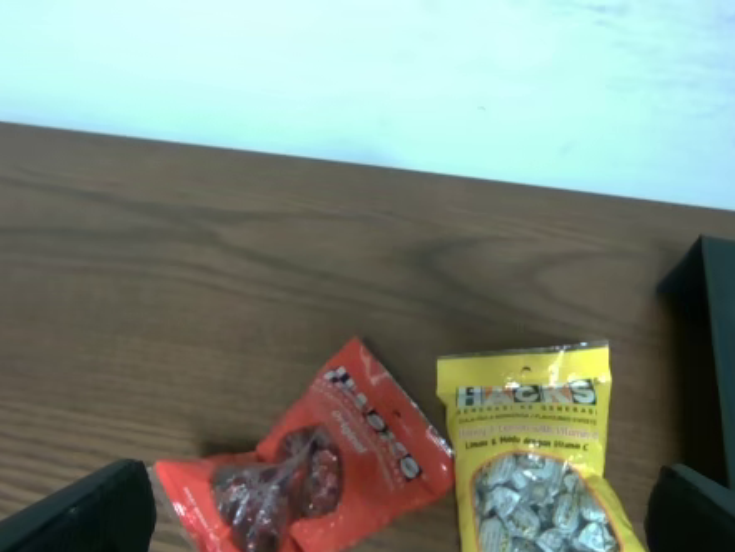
- Which direction, left or right from the camera's perspective, does the yellow snack packet at (x=536, y=474) travel if someone pushes it directly toward the red snack packet at (x=310, y=469)?
- left
- Which direction, left or right, should a viewer glance to move from the yellow snack packet at (x=536, y=474) over to the red snack packet at (x=310, y=469) in this picture?
- left
